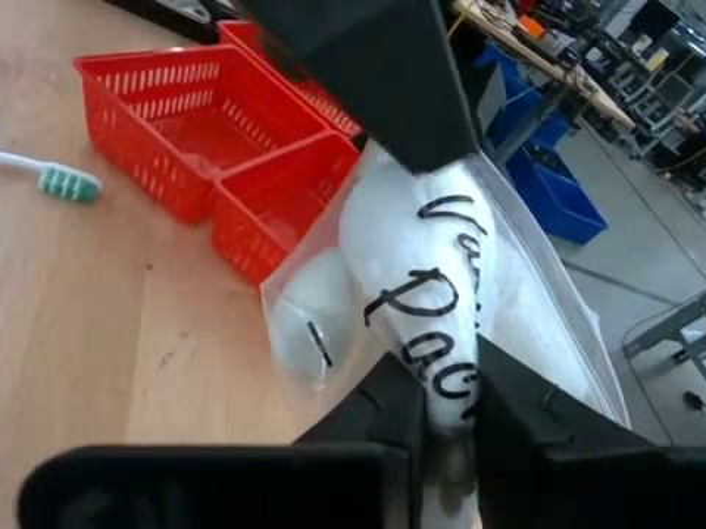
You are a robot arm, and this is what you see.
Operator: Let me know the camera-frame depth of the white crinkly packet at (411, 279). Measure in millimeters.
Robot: Roughly 86 millimetres
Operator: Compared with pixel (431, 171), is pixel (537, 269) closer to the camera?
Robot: No
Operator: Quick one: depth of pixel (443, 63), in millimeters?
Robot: Roughly 84 millimetres
